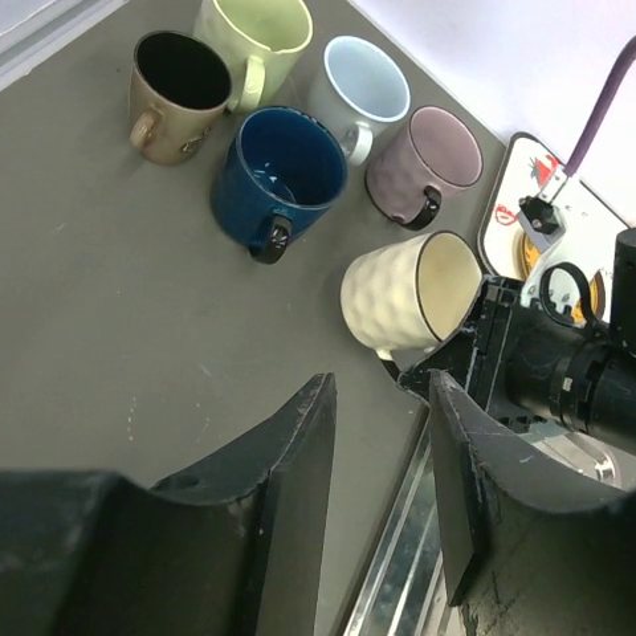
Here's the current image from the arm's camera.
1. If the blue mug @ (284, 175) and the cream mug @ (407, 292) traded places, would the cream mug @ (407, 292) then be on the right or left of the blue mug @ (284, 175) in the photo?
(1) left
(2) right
1
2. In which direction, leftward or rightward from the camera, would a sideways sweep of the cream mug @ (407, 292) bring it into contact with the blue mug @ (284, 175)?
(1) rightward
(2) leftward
2
